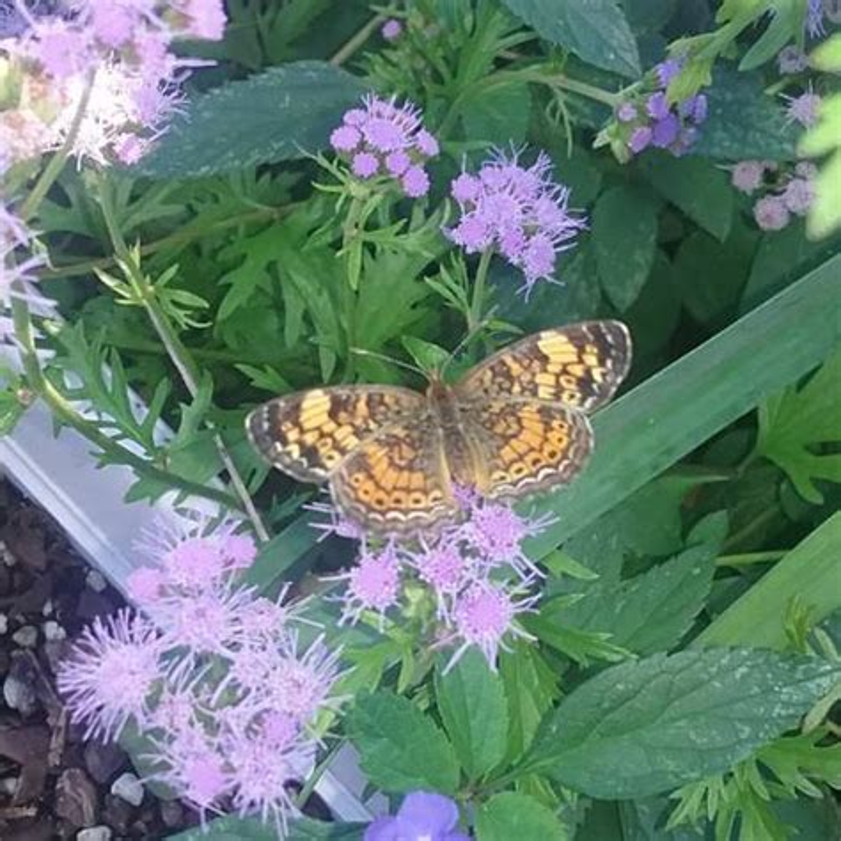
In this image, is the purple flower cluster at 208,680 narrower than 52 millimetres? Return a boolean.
True

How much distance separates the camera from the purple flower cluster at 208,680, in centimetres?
From the lens, the purple flower cluster at 208,680 is about 22.5 centimetres away.

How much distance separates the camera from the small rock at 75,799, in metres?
In this image, the depth of the small rock at 75,799 is roughly 0.268 metres.

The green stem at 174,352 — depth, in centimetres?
The green stem at 174,352 appears at a camera distance of 24.3 centimetres.

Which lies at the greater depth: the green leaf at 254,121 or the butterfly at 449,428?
In terms of distance to the camera, between the green leaf at 254,121 and the butterfly at 449,428 the larger belongs to the green leaf.

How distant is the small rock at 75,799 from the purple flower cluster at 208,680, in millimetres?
The vector from the purple flower cluster at 208,680 to the small rock at 75,799 has a length of 50 millimetres.

